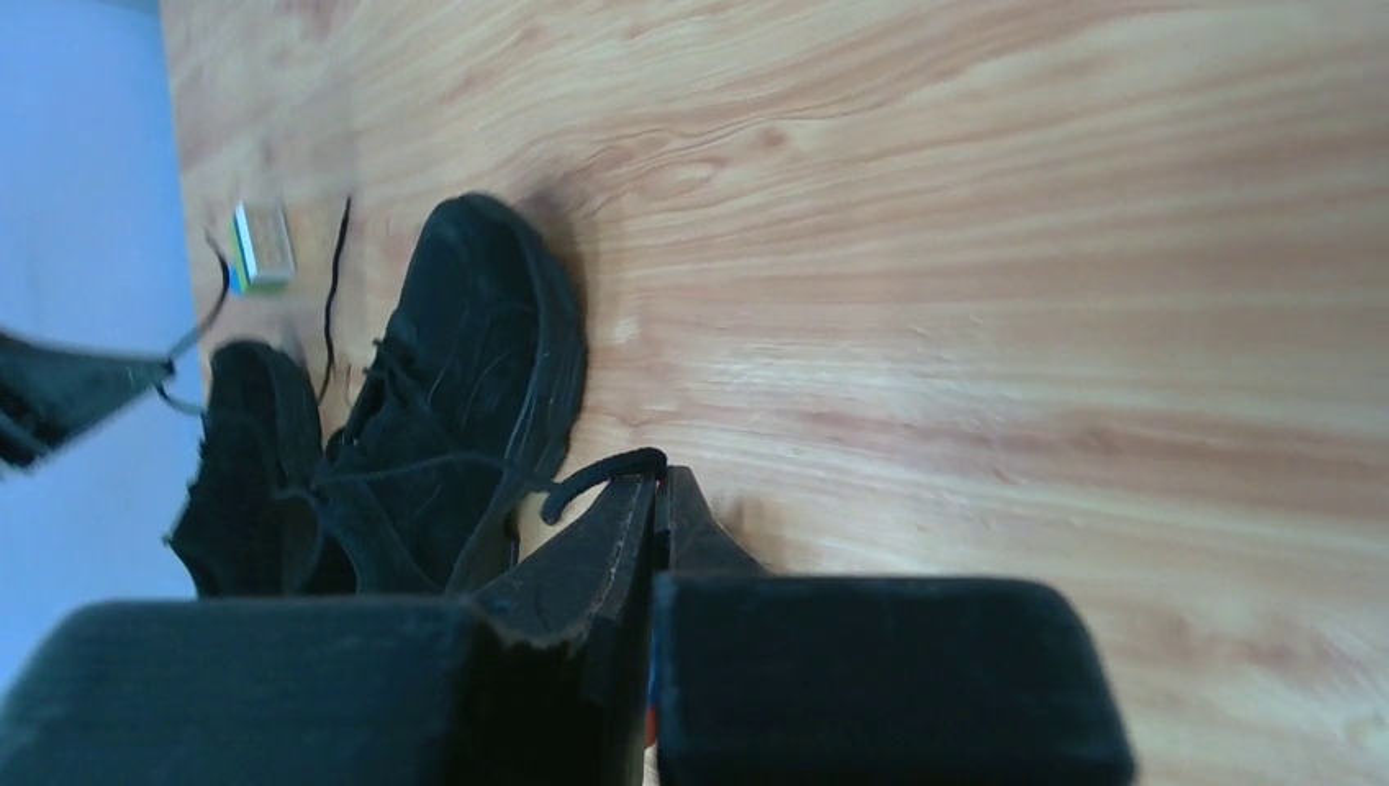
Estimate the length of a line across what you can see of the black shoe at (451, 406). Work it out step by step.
True span ≈ 10.8 cm
Endpoints: (369, 370), (564, 456)
Apparent span = √((564 - 369)² + (456 - 370)²) = 213 px
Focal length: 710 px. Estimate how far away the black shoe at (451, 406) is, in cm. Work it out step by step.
Depth = focal length × true span / apparent span = 710 × 10.8 / 213 = 36.0 cm
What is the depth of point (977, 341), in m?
0.23
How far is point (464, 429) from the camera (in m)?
0.35
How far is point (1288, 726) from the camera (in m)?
0.19
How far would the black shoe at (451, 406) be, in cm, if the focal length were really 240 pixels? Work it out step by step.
Depth = focal length × true span / apparent span = 240 × 10.8 / 213 = 12.2 cm
